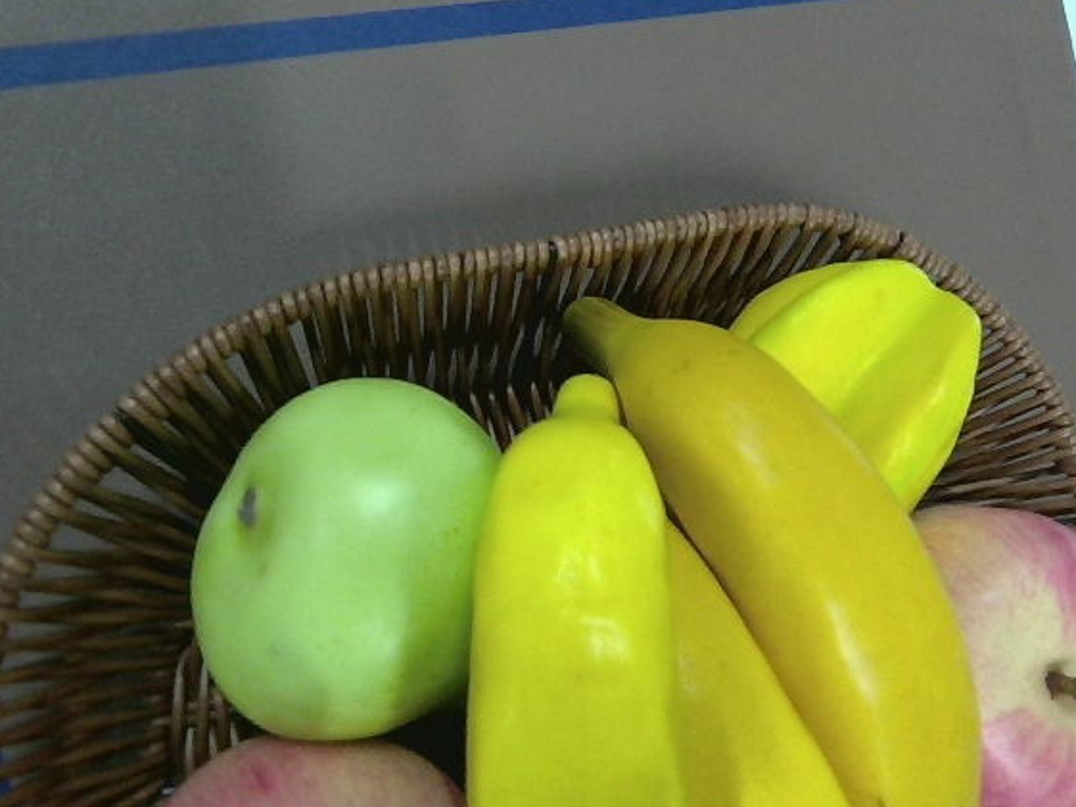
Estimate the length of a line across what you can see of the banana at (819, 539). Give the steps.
Real span ≈ 3.4 cm
Endpoints: (729, 594), (893, 495)
Apparent span = √((893 - 729)² + (594 - 495)²) = 192 px
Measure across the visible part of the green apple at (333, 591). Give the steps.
Real span ≈ 7.0 cm
Endpoints: (313, 738), (363, 377)
Apparent span = √((363 - 313)² + (738 - 377)²) = 364 px
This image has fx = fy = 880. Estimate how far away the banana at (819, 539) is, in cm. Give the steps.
Distance = focal length × real span / apparent span = 880 × 3.4 / 192 = 15.6 cm
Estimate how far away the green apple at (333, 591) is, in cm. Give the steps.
Distance = focal length × real span / apparent span = 880 × 7.0 / 364 = 16.9 cm
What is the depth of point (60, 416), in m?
0.211
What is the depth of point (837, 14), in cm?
29.1
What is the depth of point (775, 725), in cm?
14.2
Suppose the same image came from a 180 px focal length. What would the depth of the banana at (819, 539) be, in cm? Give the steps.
Distance = focal length × real span / apparent span = 180 × 3.4 / 192 = 3.2 cm
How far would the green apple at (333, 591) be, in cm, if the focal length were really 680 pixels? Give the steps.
Distance = focal length × real span / apparent span = 680 × 7.0 / 364 = 13.1 cm
